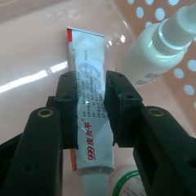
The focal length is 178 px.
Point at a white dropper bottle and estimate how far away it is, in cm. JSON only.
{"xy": [161, 45], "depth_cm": 9.9}
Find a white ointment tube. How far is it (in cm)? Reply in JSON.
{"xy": [86, 49], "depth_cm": 12.5}
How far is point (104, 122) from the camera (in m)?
0.107
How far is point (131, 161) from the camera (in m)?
0.143
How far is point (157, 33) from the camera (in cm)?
9.9
